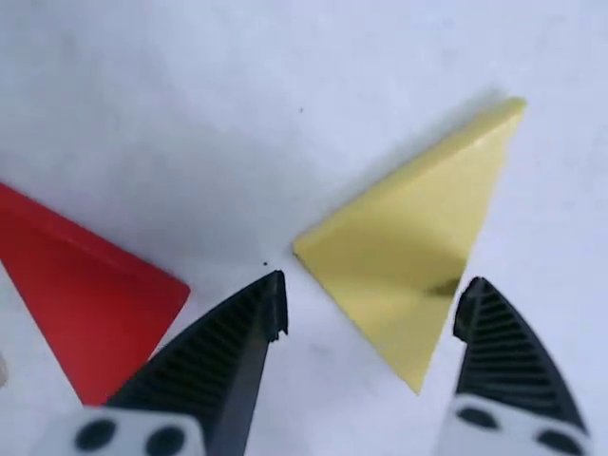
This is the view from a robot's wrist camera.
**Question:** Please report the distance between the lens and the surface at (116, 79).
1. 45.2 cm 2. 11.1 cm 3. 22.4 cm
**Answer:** 2. 11.1 cm

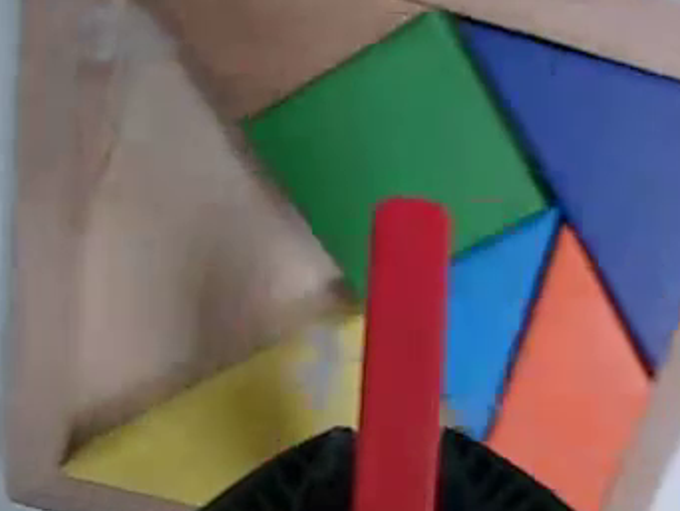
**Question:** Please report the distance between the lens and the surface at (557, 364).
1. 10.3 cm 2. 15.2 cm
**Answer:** 2. 15.2 cm

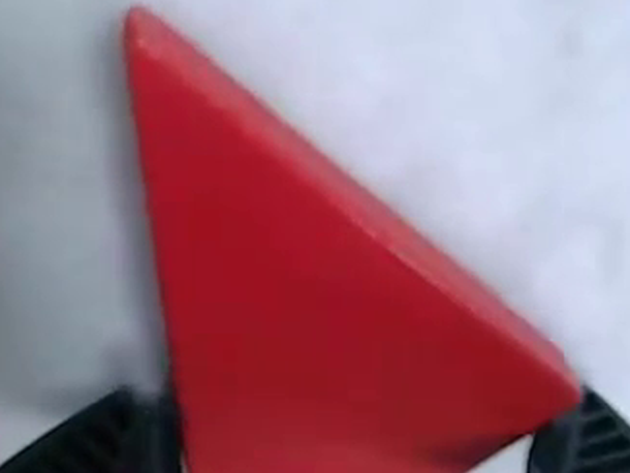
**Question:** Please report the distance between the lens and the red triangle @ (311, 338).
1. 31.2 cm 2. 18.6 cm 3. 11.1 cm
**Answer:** 3. 11.1 cm

